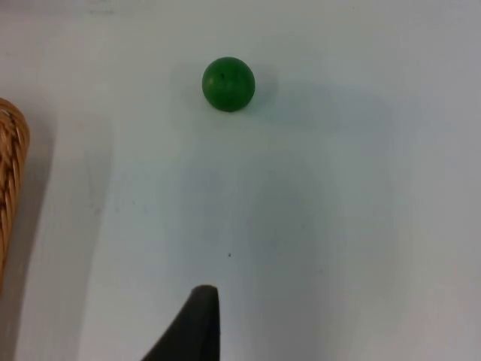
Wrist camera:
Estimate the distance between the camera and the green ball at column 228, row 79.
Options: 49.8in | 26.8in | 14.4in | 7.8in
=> 14.4in
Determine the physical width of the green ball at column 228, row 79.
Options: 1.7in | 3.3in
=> 1.7in
